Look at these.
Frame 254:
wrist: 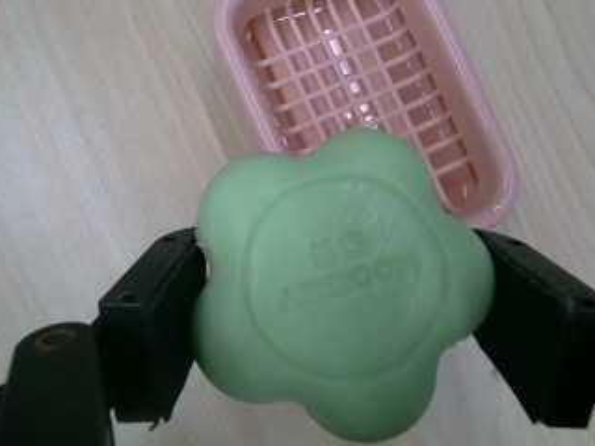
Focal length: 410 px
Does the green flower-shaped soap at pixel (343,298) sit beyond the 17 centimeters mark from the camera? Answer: No
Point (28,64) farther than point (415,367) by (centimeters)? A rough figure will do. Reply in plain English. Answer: The depth gap between point (415,367) and the farther point (28,64) is 10 centimeters.
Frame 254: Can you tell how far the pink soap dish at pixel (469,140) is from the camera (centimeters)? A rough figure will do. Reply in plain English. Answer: Looking through the camera, the pink soap dish at pixel (469,140) is about 16 centimeters away.
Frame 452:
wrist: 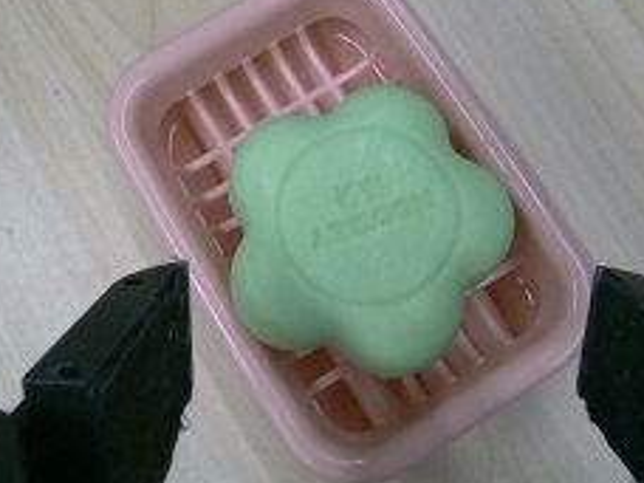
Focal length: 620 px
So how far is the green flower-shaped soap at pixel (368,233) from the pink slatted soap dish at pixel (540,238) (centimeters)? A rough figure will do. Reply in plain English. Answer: The green flower-shaped soap at pixel (368,233) and the pink slatted soap dish at pixel (540,238) sit about 5 centimeters from each other.
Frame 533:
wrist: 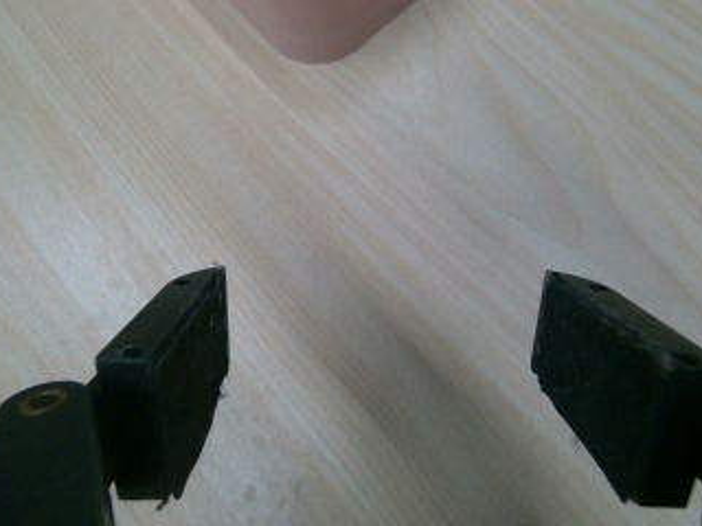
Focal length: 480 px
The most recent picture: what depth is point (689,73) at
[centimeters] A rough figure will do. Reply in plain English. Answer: Seen from the camera, point (689,73) lies at a depth of 15 centimeters.
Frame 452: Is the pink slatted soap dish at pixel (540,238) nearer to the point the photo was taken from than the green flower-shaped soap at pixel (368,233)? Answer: No
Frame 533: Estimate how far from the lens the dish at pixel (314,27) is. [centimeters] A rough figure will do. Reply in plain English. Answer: The dish at pixel (314,27) appears at a camera distance of 14 centimeters.
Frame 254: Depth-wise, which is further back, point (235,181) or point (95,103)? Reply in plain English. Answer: Of point (235,181) and point (95,103), the one sitting further away is point (95,103).
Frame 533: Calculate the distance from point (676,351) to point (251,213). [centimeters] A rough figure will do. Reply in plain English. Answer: The vector from point (676,351) to point (251,213) has a length of 12 centimeters.
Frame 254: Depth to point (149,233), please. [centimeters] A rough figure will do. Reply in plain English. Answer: From the lens, point (149,233) is about 17 centimeters away.
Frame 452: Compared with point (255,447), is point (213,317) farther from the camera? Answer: No
